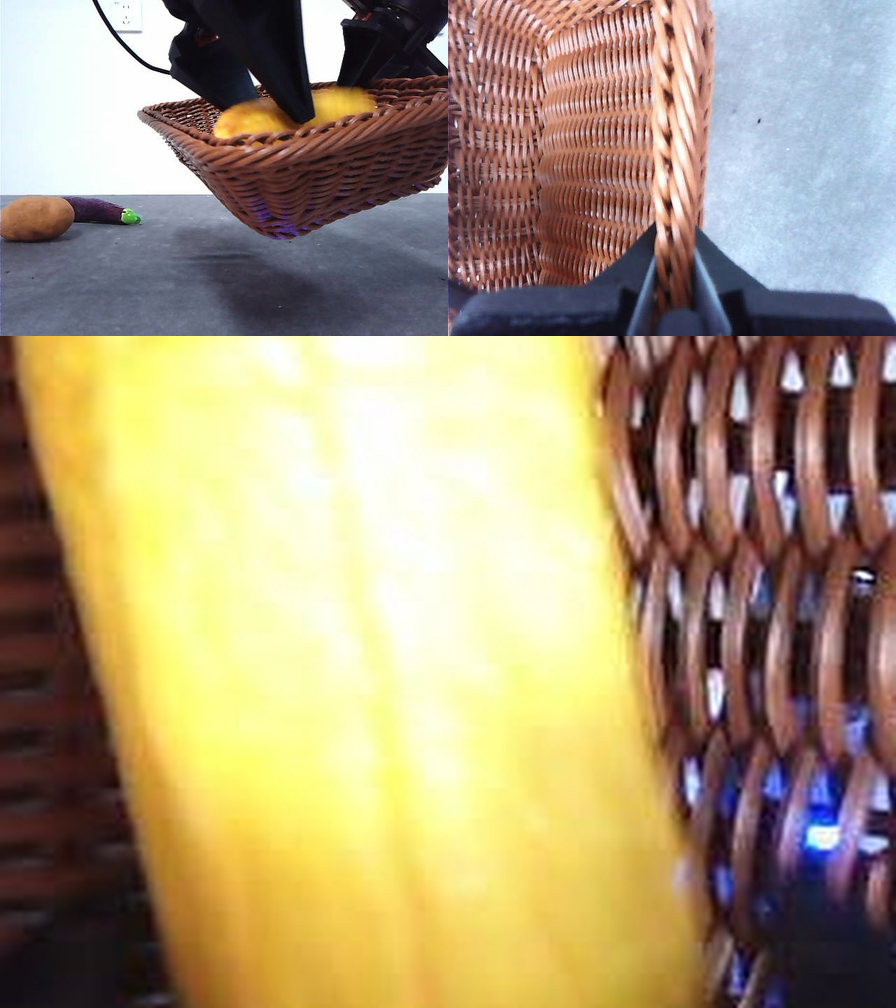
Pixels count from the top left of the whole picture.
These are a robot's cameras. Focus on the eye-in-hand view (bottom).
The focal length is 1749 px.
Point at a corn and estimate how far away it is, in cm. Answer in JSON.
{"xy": [353, 615], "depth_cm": 11.4}
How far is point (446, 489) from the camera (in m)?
0.117
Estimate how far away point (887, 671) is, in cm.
18.5
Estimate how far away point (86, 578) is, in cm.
11.8
